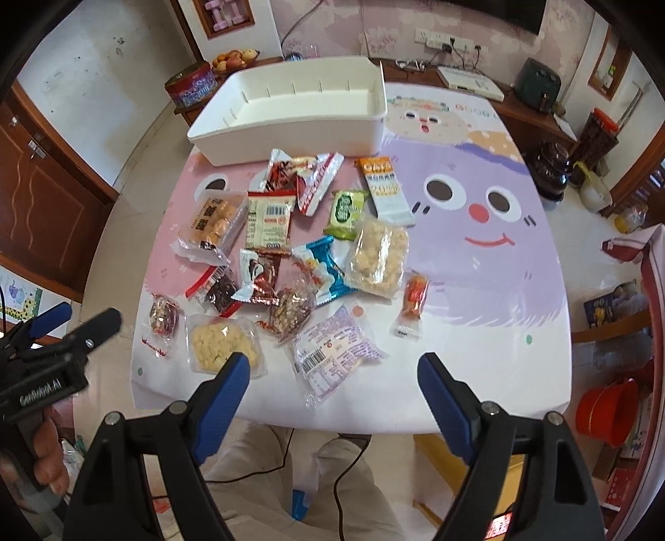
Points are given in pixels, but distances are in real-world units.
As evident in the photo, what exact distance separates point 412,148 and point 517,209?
196mm

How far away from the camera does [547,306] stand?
0.26 metres

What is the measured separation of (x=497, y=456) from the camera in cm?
4.9

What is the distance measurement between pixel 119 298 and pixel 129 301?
0.392 ft

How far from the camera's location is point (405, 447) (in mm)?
778

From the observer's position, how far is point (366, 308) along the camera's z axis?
0.28 metres

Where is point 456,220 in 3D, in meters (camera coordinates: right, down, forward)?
(0.166, -0.090, 0.308)

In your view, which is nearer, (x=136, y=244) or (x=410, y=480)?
(x=410, y=480)

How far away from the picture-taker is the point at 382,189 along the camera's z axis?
0.31m

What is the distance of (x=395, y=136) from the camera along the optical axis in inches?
14.48

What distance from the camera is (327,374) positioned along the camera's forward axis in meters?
0.23

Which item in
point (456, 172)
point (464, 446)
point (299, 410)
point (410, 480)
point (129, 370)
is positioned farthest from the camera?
point (129, 370)

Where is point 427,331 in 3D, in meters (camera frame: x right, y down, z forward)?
(0.106, 0.050, 0.269)

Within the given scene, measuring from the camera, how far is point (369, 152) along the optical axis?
0.34 metres

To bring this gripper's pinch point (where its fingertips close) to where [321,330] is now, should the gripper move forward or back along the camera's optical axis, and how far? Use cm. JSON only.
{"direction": "forward", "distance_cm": 11.9}

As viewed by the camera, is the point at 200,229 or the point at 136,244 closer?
the point at 200,229

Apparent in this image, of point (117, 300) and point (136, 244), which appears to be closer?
point (117, 300)

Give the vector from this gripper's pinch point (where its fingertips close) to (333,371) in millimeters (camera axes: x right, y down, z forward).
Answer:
(-2, 43, 100)

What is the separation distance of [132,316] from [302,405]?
1322mm

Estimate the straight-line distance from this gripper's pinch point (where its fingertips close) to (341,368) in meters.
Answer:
0.11

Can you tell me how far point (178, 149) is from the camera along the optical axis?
4.729ft

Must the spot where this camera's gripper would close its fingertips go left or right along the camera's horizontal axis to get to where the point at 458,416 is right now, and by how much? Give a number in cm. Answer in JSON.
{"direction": "right", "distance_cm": 4.1}

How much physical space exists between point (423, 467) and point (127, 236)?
202.0 cm

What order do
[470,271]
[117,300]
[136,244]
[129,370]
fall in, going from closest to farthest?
1. [470,271]
2. [129,370]
3. [117,300]
4. [136,244]

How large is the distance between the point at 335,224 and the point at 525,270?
26.9 cm

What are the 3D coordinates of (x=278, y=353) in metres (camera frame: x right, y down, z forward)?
(-0.063, 0.076, 0.279)

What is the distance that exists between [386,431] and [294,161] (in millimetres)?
328
